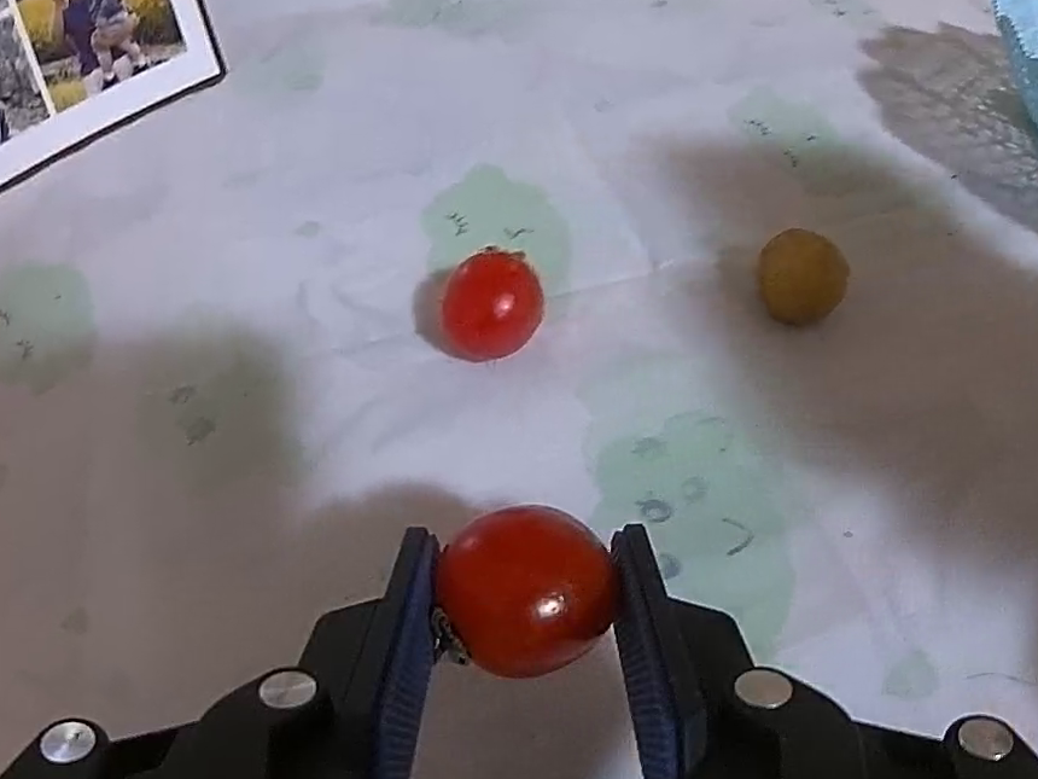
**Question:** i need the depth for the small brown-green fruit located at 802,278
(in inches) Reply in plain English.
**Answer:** From the lens, the small brown-green fruit located at 802,278 is about 7.3 inches away.

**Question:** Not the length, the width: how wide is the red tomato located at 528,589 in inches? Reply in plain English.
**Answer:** The real-world width of the red tomato located at 528,589 is close to 1.1 inches.

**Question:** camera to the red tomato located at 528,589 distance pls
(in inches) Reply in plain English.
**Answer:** The estimated depth of the red tomato located at 528,589 from the camera is 4.2 inches.

